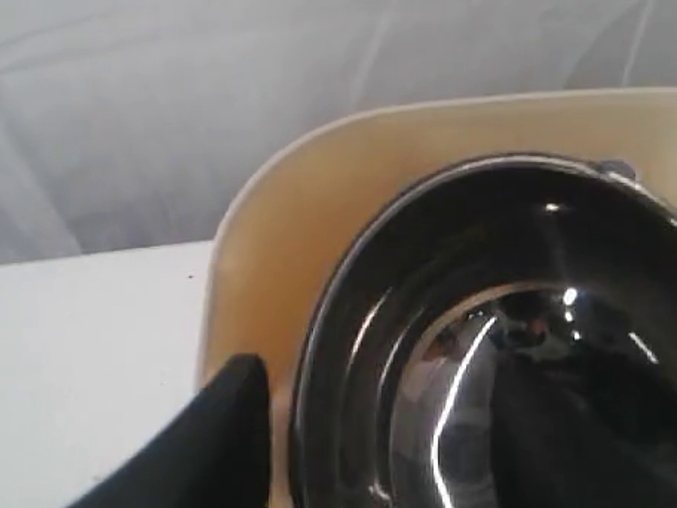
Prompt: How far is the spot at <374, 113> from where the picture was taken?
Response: 19.2 centimeters, roughly.

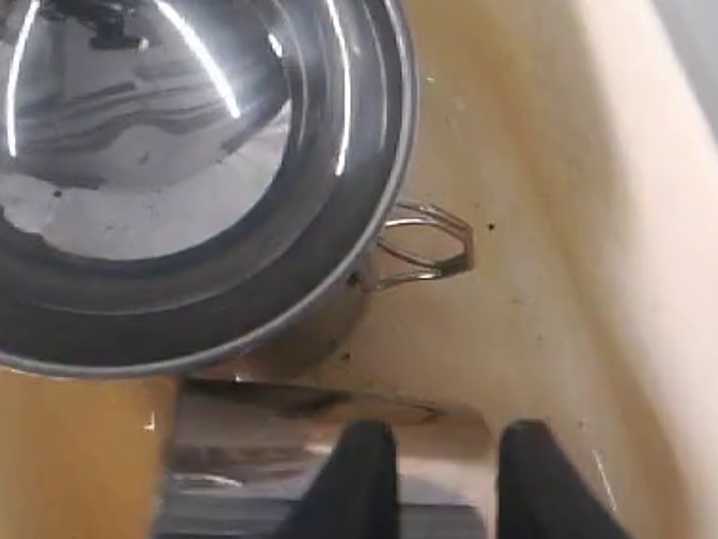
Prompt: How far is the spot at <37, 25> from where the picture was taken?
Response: 20.9 centimeters, roughly.

